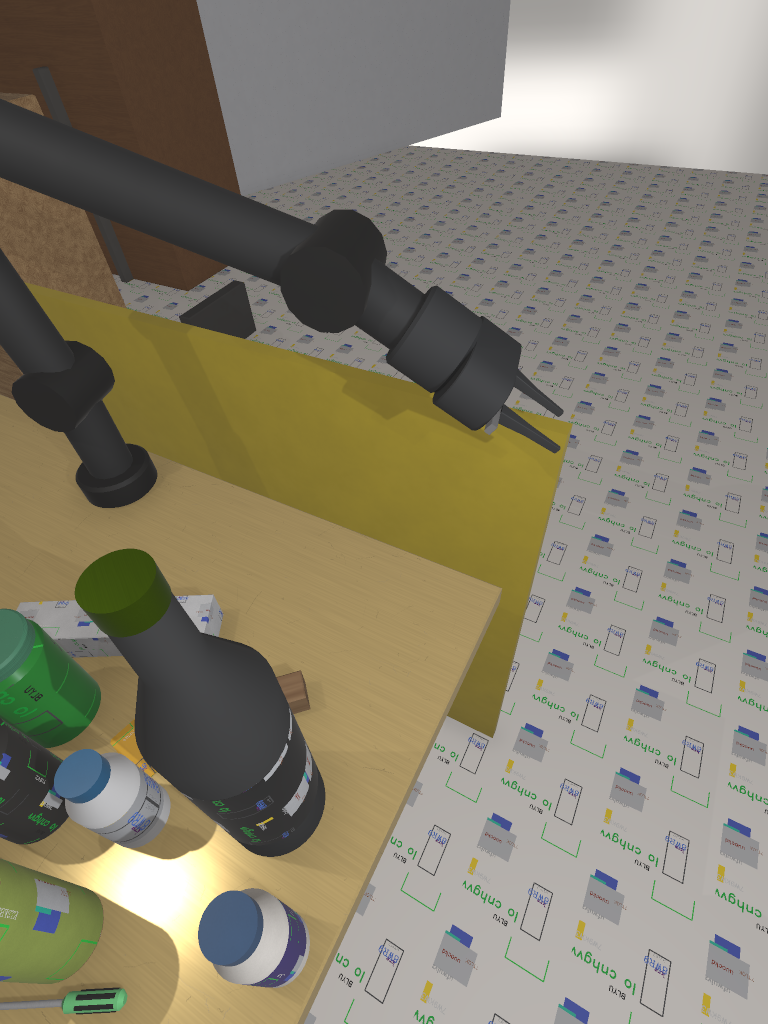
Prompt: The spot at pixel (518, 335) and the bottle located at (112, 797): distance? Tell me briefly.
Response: Roughly 2218 mm in a straight line.

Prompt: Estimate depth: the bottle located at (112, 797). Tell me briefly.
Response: Close to 359 mm.

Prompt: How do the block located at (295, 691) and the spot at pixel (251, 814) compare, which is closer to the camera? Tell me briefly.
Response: The spot at pixel (251, 814) is nearer the lens.

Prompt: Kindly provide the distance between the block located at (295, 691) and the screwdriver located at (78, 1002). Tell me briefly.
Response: roughly 230 mm

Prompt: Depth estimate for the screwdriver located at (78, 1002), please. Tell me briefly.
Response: Maybe 343 mm.

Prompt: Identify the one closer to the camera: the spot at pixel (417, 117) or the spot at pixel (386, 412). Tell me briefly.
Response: It's the spot at pixel (386, 412).

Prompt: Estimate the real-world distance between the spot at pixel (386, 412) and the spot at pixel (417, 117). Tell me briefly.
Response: Roughly 4573 mm in a straight line.

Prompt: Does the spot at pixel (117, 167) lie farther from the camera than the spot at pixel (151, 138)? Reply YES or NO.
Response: NO

